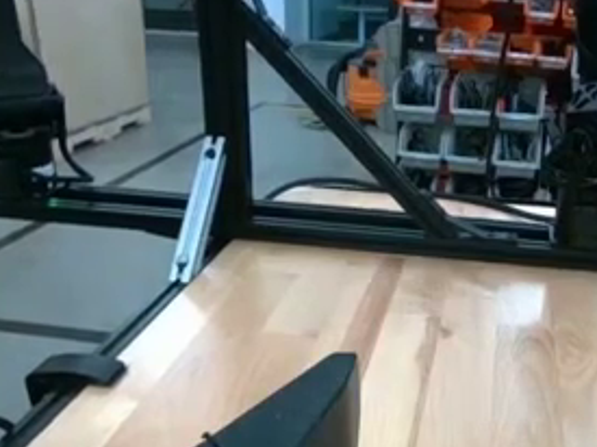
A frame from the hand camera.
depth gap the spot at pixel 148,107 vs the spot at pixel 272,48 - 155 in
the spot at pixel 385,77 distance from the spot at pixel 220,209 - 75 in
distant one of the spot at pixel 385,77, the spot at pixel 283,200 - the spot at pixel 385,77
